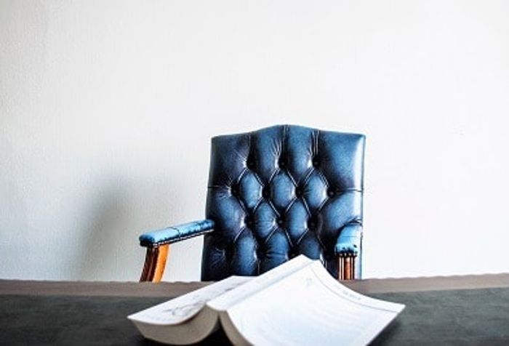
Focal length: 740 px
Let me know whether the padded armrest @ x=176, y=233 is farther from the camera than 3 m.
No.

How far into the scene is the blue leather chair @ x=275, y=203, counting from the camera in metres? Just the number.
2.40

If I drew a straight line from the blue leather chair @ x=275, y=203 to the padded armrest @ x=176, y=233, how long would it be in metres? Just the number.
0.36

Work out how far point x=202, y=150 is from the camera's viewpoint. Measure in metres. Just the number.
2.86

